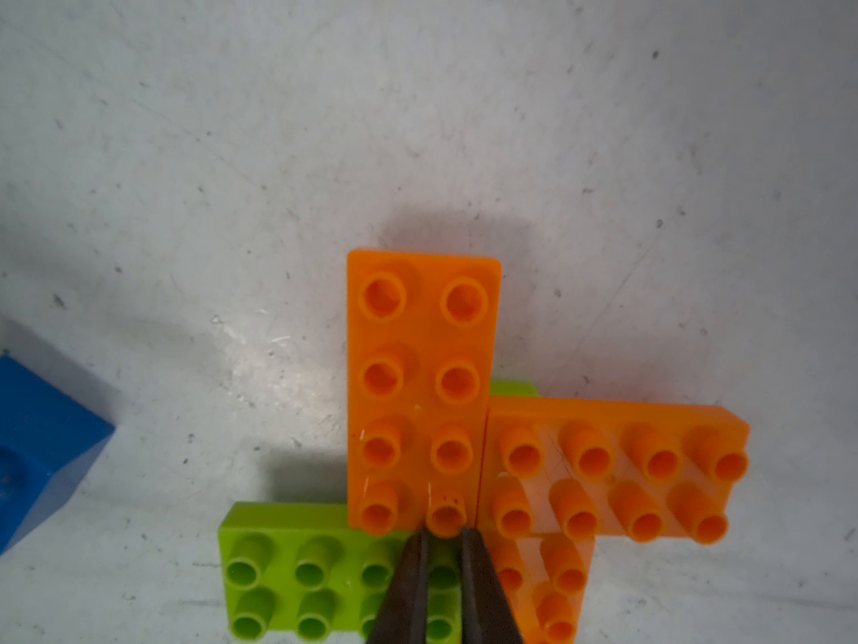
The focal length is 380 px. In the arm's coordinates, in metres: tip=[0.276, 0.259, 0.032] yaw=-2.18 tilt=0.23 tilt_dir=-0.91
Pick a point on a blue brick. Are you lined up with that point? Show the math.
Blue brick: pixel (12, 442)
Where the gripper would land: (445, 501)
Offset right in the image ~ -0.099 m
Offset up in the image ~ 0.030 m
Image right, in the arm's axes = (cos(yaw), sin(yaw)) = (cos(-2.18), sin(-2.18)) = (-0.572, -0.820)
Image up, in the arm's axes = (-sin(yaw), cos(yaw)) = (0.820, -0.572)
Move = offset right * image right + offset up * image up = -0.099 * (-0.572, -0.820) + 0.030 * (0.820, -0.572) = (0.081, 0.064) m
Target = tip + move = (0.276, 0.259) + (0.081, 0.064) = (0.357, 0.323) m
Distance to move = sqrt(0.081**2 + 0.064**2) = 0.103 m
Lined up (within 0.02 m)? 0.103 >= 0.02, so no
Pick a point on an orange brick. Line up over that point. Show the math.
Orange brick: pixel (421, 301)
Where the gripper would land: (445, 501)
Offset right in the image ~ -0.007 m
Offset up in the image ~ 0.060 m
Image right, in the arm's axes = (cos(yaw), sin(yaw)) = (cos(-2.18), sin(-2.18)) = (-0.572, -0.820)
Image up, in the arm's axes = (-sin(yaw), cos(yaw)) = (0.820, -0.572)
Move = offset right * image right + offset up * image up = -0.007 * (-0.572, -0.820) + 0.060 * (0.820, -0.572) = (0.053, -0.029) m
Target = tip + move = (0.276, 0.259) + (0.053, -0.029) = (0.329, 0.230) m
Distance to move = sqrt(0.053**2 + (-0.029)**2) = 0.060 m
Already lined up (within 0.02 m)? 0.060 >= 0.02, so no
